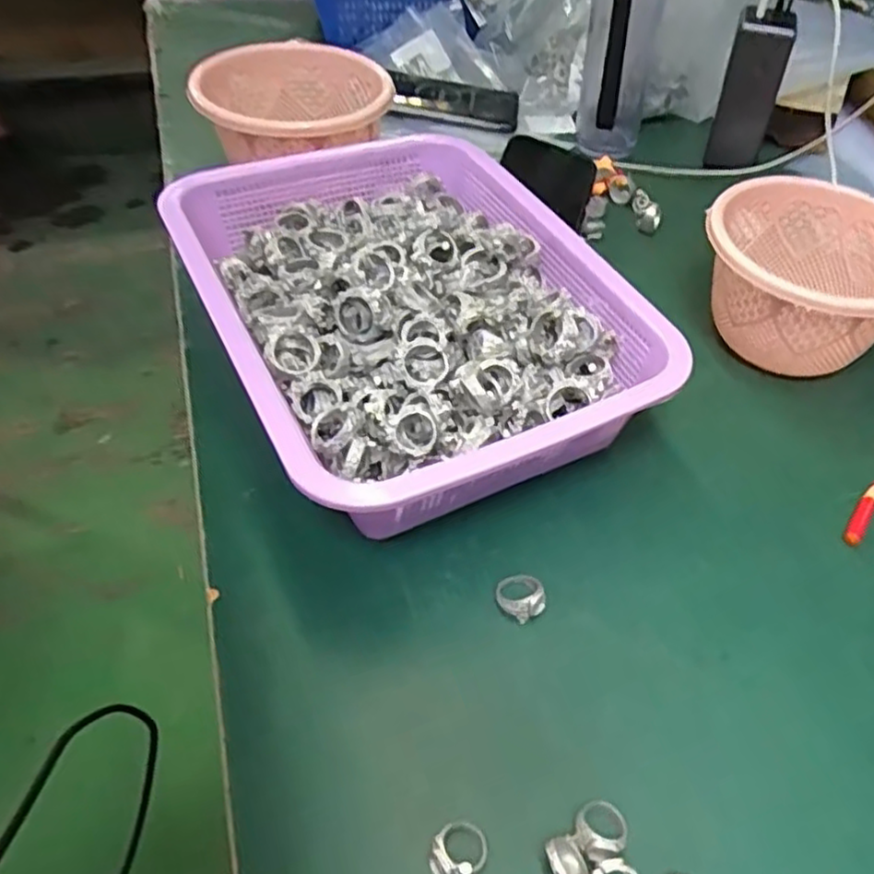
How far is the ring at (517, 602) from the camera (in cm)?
36.4
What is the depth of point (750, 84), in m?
0.636
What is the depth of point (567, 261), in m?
0.403
